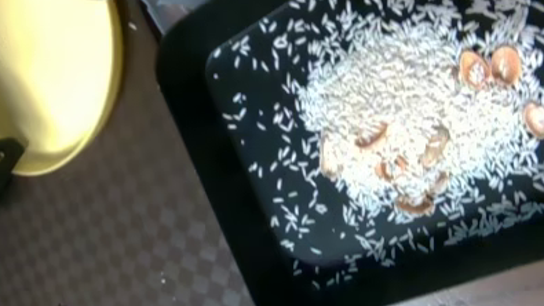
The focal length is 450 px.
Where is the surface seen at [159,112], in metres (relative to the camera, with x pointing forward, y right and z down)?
(0.311, -0.078, -0.028)

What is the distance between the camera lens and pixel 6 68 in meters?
0.362

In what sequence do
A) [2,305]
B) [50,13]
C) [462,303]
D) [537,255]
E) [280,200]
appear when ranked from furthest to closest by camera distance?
[2,305]
[50,13]
[280,200]
[462,303]
[537,255]

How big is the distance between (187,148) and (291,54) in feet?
0.276

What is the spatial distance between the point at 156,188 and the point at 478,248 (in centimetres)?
21.0

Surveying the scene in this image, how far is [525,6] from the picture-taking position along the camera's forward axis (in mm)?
224

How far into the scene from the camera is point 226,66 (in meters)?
0.289

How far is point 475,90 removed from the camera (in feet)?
0.767

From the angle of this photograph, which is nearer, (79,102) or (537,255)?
(537,255)

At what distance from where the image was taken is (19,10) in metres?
0.352

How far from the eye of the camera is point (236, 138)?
0.952ft

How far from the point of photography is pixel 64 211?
353 mm

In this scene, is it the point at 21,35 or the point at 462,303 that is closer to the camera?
the point at 462,303

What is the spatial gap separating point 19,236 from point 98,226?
9.1cm

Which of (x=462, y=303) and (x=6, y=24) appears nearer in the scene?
(x=462, y=303)

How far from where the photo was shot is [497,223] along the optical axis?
0.767 feet

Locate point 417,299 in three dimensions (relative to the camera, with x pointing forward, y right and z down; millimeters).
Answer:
(254, 85, 85)

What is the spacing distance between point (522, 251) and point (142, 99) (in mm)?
252

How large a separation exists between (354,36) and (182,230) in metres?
0.171

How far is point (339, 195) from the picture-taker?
0.872 feet

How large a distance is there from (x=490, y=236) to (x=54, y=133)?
31.2cm

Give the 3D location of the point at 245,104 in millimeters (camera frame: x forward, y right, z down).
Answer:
(286, -17, -30)

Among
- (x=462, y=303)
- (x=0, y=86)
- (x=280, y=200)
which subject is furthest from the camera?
(x=0, y=86)
